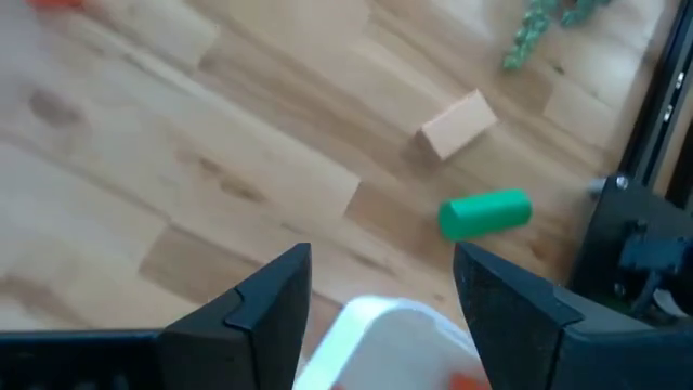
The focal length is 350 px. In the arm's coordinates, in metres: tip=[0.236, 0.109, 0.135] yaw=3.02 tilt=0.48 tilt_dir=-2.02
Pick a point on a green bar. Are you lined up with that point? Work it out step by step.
Green bar: pixel (474, 216)
Where the gripper would land: (334, 240)
Gap right in the image: about 0.101 m
Gap up in the image: about 0.017 m
Image right, in the arm's axes = (cos(yaw), sin(yaw)) = (cos(3.02), sin(3.02)) = (-0.993, 0.121)
Image up, in the arm's axes = (-sin(yaw), cos(yaw)) = (-0.121, -0.993)
Move = gap right * image right + gap up * image up = 0.101 * (-0.993, 0.121) + 0.017 * (-0.121, -0.993) = (-0.102, -0.005) m
New position = tip + move = (0.236, 0.109) + (-0.102, -0.005) = (0.134, 0.104) m
Length of the move = sqrt((-0.102)^2 + (-0.005)^2) = 0.102 m
Lined up (within 0.02 m)? 0.102 >= 0.02, so no
